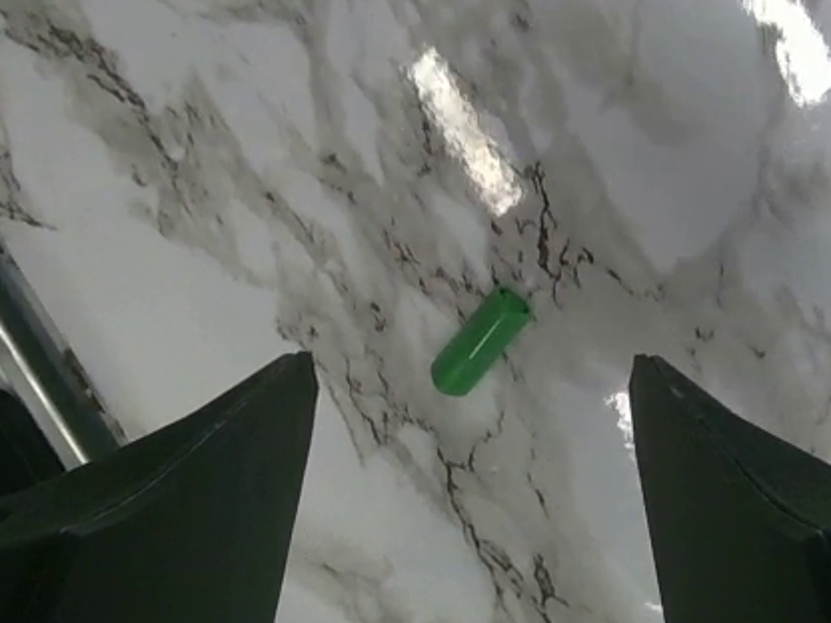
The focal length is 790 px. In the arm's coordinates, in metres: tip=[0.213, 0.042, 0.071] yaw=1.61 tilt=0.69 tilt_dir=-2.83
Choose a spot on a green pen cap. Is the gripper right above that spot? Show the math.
Green pen cap: pixel (492, 328)
Going straight down, the gripper lands at: (527, 306)
Error right in the picture ≈ -0.009 m
Error up in the picture ≈ -0.006 m
Picture right, in the arm's axes = (cos(yaw), sin(yaw)) = (cos(1.61), sin(1.61)) = (-0.039, 0.999)
Picture up, in the arm's axes = (-sin(yaw), cos(yaw)) = (-0.999, -0.039)
Move = error right × picture right + error up × picture up = -0.009 × (-0.039, 0.999) + (-0.006) × (-0.999, -0.039) = (0.006, -0.009) m
Target = tip + move = (0.213, 0.042) + (0.006, -0.009) = (0.219, 0.033) m
Distance to move = √(0.006² + (-0.009)²) = 0.011 m
Lined up (within 0.02 m)? 0.011 < 0.02, so yes
